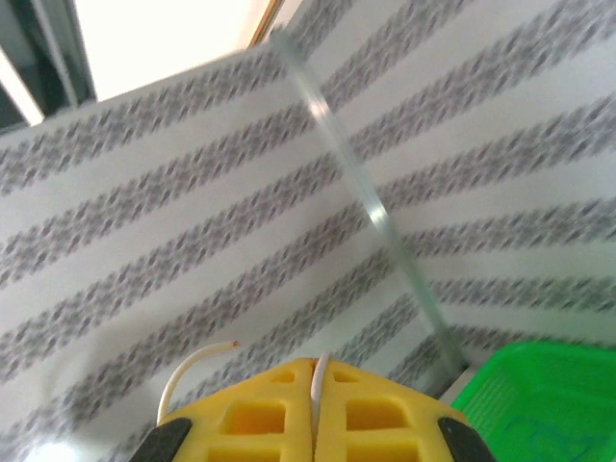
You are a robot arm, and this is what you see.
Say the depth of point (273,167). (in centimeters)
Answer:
84.5 centimeters
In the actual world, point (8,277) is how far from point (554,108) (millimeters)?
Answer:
886 millimeters
